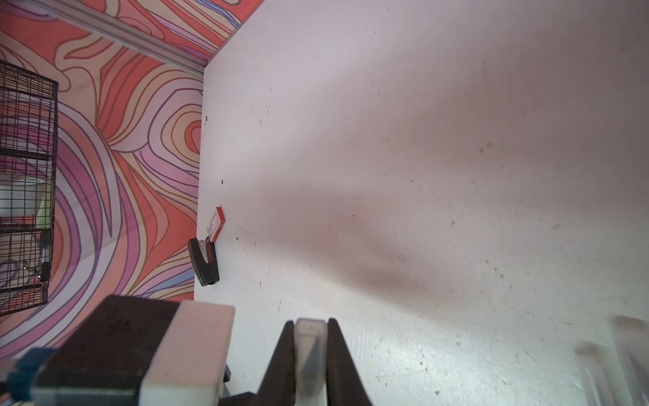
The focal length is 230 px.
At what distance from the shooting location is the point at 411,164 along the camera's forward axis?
21.2 centimetres

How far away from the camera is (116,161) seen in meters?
0.55

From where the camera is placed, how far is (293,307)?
31.9 cm

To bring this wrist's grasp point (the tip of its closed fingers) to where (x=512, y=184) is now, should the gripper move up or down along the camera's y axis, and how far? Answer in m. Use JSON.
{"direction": "up", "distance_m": 0.063}

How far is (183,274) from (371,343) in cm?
58.8

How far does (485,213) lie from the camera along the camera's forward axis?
6.73 inches

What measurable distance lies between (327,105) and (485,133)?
178 mm

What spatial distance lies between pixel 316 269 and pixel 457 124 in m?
0.21

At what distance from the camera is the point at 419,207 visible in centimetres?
20.5

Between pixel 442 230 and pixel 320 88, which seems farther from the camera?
pixel 320 88

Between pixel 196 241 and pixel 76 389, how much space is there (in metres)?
0.48

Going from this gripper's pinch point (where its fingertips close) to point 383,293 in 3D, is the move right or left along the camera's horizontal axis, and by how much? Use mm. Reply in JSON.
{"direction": "right", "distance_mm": 69}

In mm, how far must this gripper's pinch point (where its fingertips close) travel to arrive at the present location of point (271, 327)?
297

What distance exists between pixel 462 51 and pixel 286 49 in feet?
0.87

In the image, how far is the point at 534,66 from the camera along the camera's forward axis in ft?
0.51

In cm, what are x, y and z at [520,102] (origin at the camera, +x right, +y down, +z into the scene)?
(14.6, -6.6, 16.0)

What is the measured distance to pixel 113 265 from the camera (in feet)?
1.78

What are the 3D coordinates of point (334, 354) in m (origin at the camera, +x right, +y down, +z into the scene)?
(0.006, 0.043, 0.069)

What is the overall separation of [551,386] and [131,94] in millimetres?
811

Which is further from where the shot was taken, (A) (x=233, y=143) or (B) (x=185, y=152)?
(B) (x=185, y=152)

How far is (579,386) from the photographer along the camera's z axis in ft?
0.44

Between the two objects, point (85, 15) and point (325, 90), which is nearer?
point (325, 90)

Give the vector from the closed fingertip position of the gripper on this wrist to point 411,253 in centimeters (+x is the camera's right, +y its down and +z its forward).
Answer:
(9.0, -0.7, 11.3)

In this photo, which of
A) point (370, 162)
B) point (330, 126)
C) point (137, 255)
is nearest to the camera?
point (370, 162)

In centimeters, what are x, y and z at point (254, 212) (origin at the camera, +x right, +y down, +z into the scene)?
(-10.6, 1.7, 40.6)

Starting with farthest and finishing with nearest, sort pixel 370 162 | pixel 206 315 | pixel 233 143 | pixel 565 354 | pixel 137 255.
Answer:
pixel 137 255, pixel 233 143, pixel 370 162, pixel 565 354, pixel 206 315

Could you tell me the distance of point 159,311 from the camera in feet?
0.26
